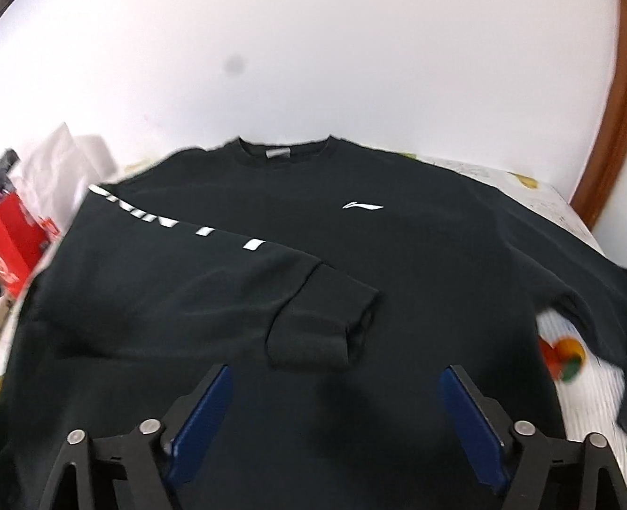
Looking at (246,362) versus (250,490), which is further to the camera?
(246,362)

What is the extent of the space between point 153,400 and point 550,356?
0.297 metres

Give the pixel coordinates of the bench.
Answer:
(581, 391)

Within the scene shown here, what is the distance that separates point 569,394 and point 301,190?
0.351 metres

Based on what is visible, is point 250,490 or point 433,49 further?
point 433,49

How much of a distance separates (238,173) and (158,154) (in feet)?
0.880

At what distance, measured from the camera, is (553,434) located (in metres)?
0.105

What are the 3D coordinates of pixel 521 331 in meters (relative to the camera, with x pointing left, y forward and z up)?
(-0.146, 0.161, -0.051)

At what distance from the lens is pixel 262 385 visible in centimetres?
15.8

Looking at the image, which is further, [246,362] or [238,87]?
[238,87]

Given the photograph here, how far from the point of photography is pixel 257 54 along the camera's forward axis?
387mm

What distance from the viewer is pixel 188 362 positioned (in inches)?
6.57

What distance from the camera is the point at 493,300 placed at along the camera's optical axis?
19.1cm

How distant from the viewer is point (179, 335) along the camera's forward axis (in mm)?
180

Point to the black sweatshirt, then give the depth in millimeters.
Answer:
[425, 259], 244 millimeters

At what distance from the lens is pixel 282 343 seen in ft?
0.570

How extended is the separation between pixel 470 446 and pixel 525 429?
20 mm

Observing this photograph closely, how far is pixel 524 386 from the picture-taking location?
13.3 cm

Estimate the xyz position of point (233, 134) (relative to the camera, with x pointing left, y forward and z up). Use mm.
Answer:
(147, 483, 221)
